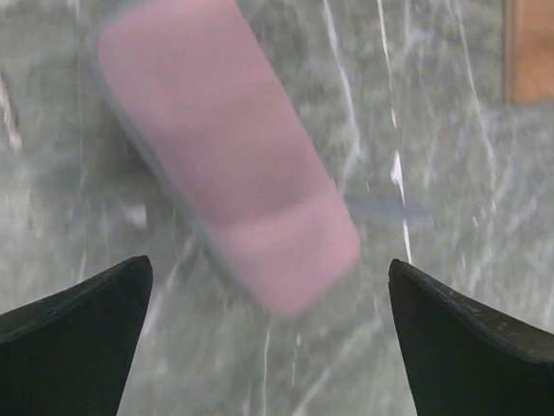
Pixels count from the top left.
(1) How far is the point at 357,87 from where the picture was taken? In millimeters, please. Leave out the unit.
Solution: 274
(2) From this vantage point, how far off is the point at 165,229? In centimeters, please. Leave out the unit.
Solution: 23.9
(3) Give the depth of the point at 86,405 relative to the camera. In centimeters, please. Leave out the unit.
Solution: 10.1
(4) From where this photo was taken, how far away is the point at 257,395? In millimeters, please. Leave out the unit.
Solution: 277
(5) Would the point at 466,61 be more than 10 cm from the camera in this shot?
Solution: Yep
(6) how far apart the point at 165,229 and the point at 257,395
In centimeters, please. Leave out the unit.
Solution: 13.1
